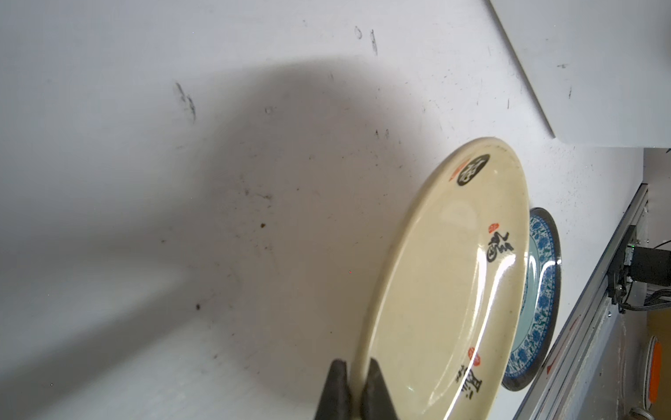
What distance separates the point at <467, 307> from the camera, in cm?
16.7 centimetres.
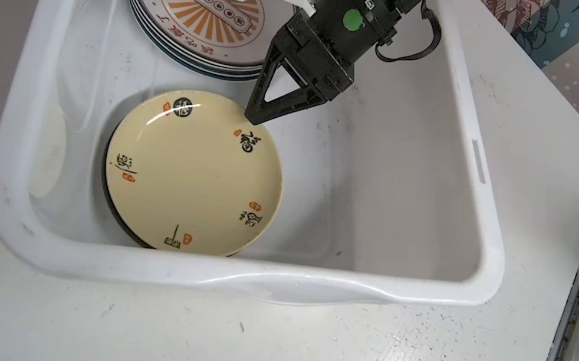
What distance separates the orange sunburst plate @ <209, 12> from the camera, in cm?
42.6 centimetres.
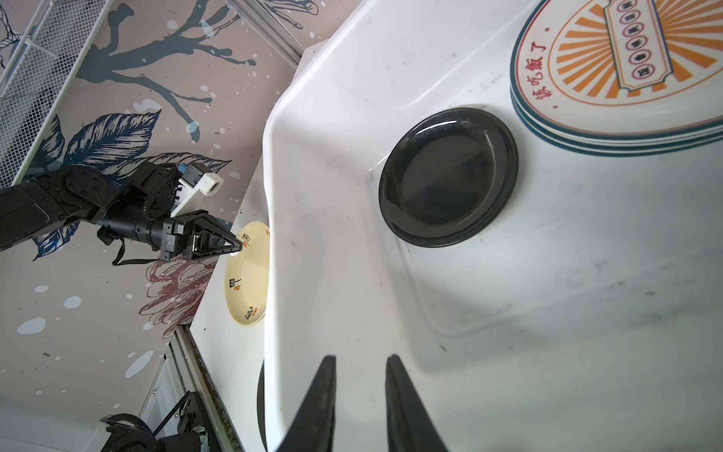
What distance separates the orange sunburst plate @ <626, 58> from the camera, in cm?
19.5 centimetres.
